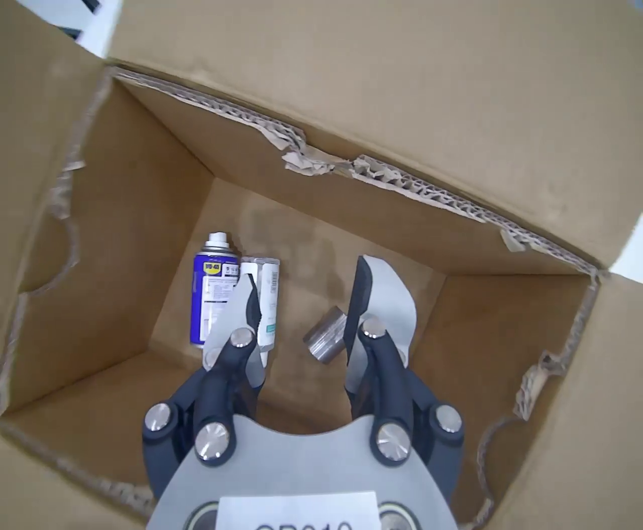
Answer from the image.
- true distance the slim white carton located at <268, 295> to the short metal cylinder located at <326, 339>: 72 mm
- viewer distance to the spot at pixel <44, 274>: 138 mm
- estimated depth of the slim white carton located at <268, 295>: 242 mm
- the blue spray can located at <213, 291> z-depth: 234 mm
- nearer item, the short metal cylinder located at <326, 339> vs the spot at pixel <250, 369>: the spot at pixel <250, 369>
